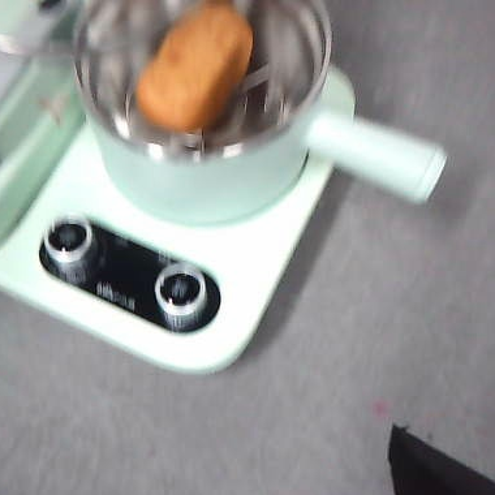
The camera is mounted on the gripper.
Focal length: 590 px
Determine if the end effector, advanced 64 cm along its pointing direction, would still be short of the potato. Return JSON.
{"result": false}
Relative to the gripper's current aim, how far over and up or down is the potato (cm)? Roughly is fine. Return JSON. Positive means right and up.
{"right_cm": 1, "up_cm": 8}
